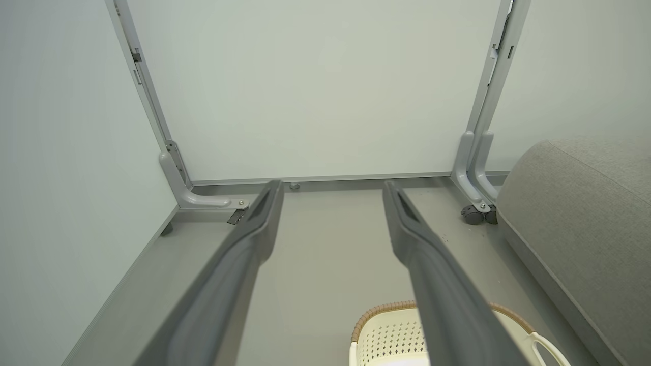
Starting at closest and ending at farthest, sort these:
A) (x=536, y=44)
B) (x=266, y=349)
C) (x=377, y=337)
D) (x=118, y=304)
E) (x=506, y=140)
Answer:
1. (x=377, y=337)
2. (x=266, y=349)
3. (x=118, y=304)
4. (x=536, y=44)
5. (x=506, y=140)

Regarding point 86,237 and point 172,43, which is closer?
point 86,237

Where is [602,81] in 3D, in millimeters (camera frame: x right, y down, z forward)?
(878, -298, 742)

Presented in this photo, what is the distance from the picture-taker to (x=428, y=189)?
946 millimetres

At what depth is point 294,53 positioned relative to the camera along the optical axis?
666 mm

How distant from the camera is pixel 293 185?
96.0 centimetres

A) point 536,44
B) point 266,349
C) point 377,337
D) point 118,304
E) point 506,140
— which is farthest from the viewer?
point 506,140

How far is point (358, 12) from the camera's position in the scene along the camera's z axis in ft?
2.05

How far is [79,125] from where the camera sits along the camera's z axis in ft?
1.44

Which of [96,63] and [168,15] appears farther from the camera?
[168,15]

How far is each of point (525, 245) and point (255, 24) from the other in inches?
33.63

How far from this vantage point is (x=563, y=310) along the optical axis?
1.590 ft

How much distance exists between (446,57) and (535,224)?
1.593ft

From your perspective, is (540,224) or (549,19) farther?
(549,19)

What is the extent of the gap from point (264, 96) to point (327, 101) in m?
0.18

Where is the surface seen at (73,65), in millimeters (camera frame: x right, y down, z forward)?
(-456, -197, 420)

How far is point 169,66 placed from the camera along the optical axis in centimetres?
66.0

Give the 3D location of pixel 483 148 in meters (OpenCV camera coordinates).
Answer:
(0.535, -0.090, 0.841)

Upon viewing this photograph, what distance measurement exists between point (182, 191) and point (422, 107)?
77.2 centimetres

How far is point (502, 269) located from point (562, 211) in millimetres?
243

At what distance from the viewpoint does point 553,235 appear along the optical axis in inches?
19.60

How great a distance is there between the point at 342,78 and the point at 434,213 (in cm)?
53.0

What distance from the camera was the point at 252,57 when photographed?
0.66 meters
